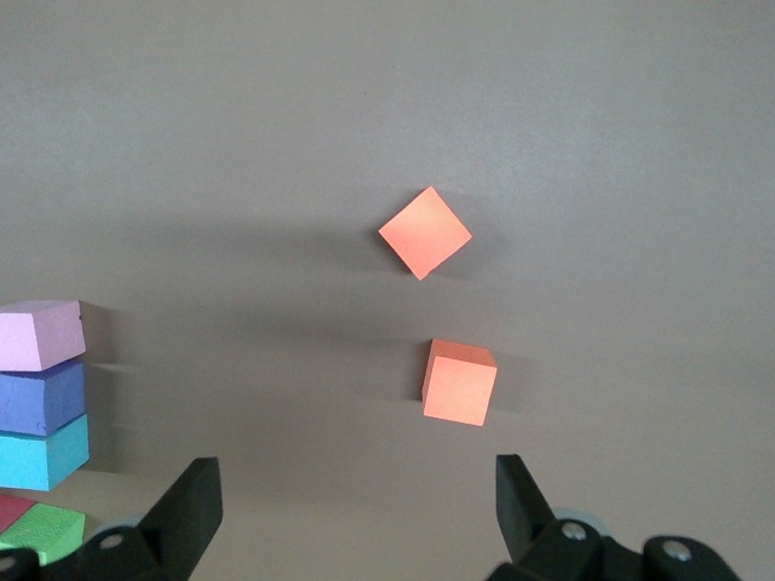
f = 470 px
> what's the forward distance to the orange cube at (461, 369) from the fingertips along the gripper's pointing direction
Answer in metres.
0.273
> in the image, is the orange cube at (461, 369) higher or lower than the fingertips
higher
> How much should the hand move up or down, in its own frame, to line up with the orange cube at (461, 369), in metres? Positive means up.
-0.045
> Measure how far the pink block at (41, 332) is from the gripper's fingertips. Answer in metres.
0.444
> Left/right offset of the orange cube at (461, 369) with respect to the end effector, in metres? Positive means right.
0.081
